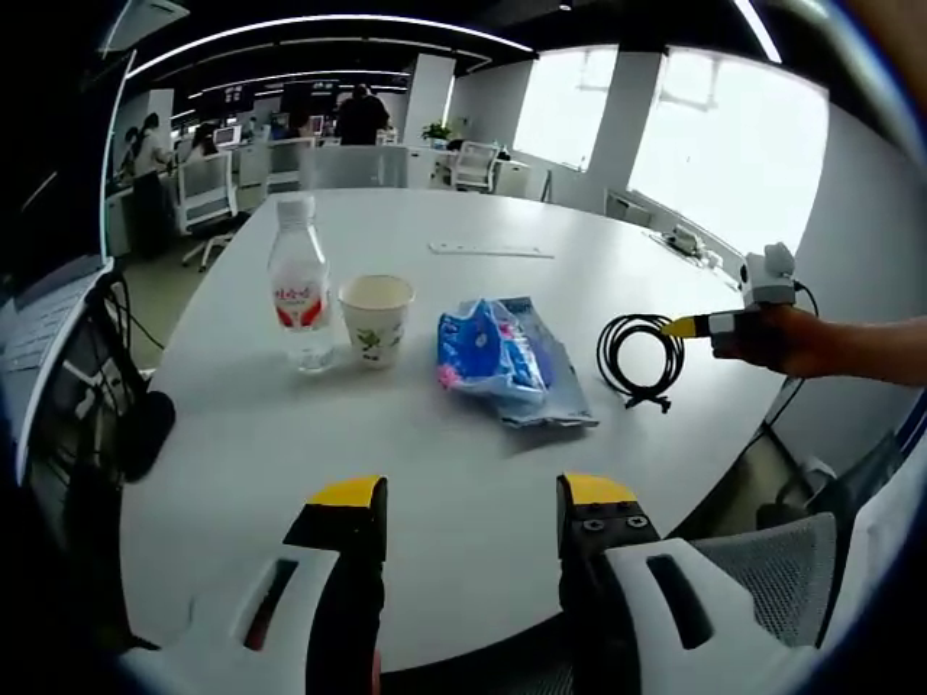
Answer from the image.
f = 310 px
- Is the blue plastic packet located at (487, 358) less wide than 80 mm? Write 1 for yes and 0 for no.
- 0
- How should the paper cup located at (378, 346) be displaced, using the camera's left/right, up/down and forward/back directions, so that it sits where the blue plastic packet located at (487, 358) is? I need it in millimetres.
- 106 mm right, 12 mm down, 22 mm forward
